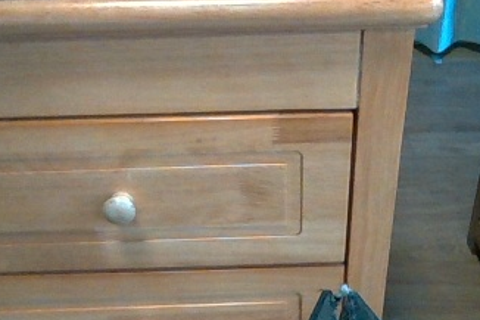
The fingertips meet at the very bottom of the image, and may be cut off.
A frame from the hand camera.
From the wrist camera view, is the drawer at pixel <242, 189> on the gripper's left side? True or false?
True
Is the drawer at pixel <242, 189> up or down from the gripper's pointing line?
Down
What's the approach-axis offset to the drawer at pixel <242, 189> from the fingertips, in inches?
About 12.9 inches
